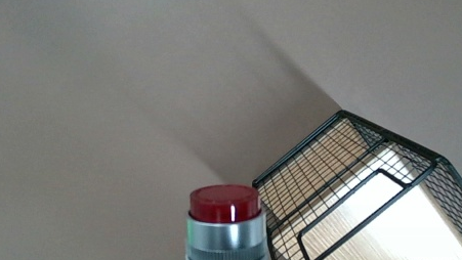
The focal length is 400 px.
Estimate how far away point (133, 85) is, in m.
0.490
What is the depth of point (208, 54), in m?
0.487
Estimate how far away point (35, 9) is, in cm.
45.6
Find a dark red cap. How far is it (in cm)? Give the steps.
Location: (216, 203)
Endpoints: (191, 203), (259, 203)
Size in the image = 259 − 191 = 68 px
Physical size ≈ 2.3 cm
Distance from the camera = focal length × physical size / size in the image = 400 × 2.3 / 68 = 13.5 cm
